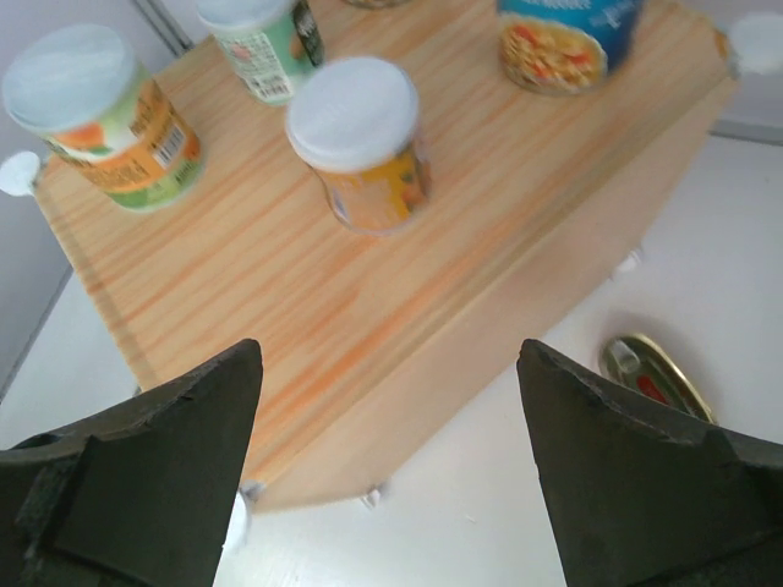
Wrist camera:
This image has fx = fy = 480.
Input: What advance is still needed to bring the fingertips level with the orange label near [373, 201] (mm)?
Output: 115 millimetres.
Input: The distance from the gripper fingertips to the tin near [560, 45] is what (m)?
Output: 0.212 metres.
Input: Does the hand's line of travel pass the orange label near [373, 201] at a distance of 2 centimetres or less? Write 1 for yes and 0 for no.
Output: 0
